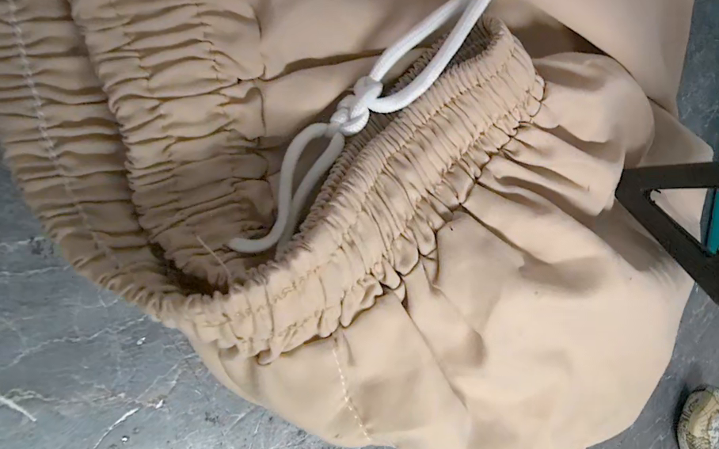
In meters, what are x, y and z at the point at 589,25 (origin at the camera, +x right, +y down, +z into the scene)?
(0.104, -0.084, 0.225)

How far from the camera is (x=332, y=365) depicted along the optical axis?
0.178m

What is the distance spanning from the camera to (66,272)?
0.173 m

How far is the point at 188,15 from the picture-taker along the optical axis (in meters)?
0.159

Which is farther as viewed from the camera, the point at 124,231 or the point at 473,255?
the point at 473,255

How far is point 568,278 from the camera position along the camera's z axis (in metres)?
0.201

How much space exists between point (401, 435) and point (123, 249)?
10.7cm

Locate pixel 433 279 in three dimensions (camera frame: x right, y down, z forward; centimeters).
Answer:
(2.8, 1.8, 18.9)

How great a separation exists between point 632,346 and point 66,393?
0.213 metres

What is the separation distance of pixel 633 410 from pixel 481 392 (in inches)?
4.21

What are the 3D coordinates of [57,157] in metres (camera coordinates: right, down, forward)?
(-0.071, -0.015, 0.155)

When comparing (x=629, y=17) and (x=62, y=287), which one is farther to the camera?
(x=629, y=17)

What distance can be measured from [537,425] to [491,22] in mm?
155

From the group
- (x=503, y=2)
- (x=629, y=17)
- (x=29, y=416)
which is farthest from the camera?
(x=629, y=17)

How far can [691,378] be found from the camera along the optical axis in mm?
464

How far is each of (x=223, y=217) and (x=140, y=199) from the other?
0.067 feet

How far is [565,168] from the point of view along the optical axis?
0.687 ft

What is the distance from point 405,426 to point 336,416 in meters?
0.026

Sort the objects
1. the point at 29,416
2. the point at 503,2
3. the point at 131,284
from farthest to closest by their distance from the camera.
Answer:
the point at 503,2
the point at 29,416
the point at 131,284

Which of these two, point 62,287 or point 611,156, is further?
point 611,156

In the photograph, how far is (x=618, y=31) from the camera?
0.233m

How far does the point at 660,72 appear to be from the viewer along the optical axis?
260 millimetres

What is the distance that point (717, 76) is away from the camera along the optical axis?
395mm
